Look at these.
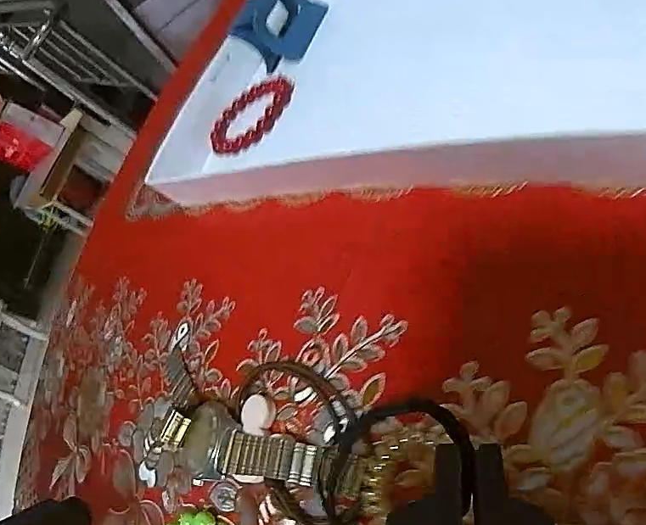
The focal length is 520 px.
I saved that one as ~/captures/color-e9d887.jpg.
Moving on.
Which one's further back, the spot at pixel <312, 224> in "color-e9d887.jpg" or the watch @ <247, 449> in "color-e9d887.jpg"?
the spot at pixel <312, 224> in "color-e9d887.jpg"

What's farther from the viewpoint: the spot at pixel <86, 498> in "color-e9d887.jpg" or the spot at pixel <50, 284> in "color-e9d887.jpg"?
the spot at pixel <50, 284> in "color-e9d887.jpg"

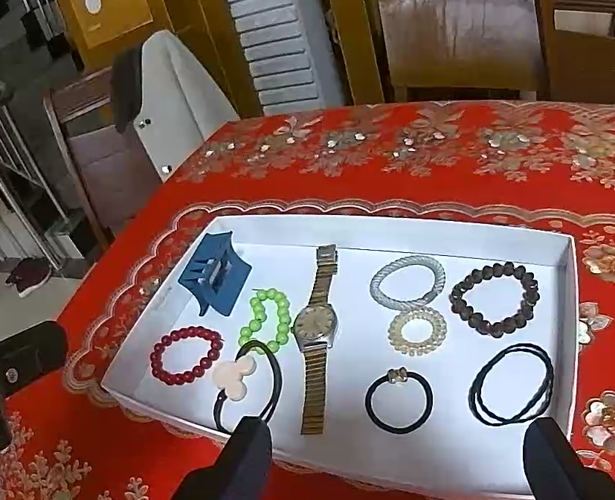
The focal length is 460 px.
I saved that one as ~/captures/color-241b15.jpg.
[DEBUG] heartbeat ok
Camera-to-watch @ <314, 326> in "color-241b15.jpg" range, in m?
0.346 m

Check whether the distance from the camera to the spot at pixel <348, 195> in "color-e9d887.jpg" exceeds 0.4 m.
no

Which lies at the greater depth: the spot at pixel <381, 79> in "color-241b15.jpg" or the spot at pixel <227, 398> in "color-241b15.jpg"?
the spot at pixel <381, 79> in "color-241b15.jpg"

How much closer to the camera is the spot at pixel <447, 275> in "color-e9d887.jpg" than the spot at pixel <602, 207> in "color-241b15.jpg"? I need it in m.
0.187 m

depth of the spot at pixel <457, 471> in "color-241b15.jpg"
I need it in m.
0.236 m

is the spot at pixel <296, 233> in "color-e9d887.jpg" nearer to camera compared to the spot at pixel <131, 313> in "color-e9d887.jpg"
yes

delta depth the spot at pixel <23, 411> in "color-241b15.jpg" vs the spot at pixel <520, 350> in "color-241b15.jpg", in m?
0.109 m

